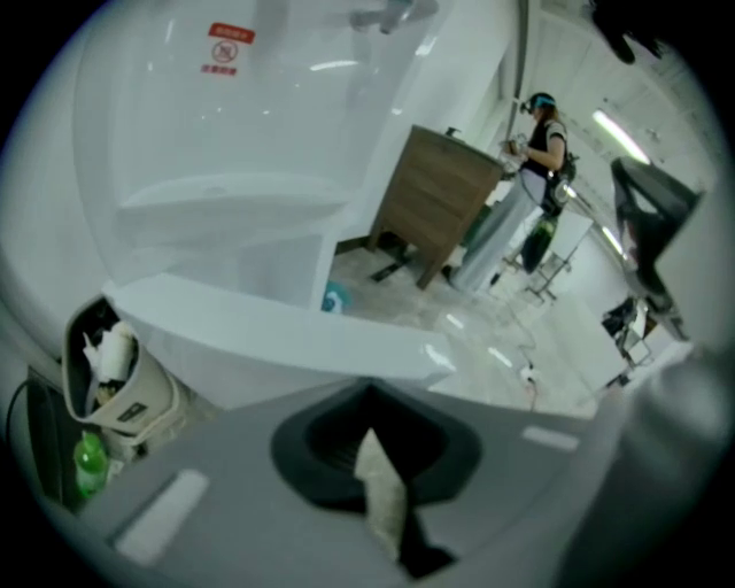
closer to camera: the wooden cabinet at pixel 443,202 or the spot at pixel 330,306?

spot at pixel 330,306

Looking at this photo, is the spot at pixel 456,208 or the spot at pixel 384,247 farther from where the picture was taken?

spot at pixel 384,247

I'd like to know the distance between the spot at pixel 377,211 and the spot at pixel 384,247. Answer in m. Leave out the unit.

0.282

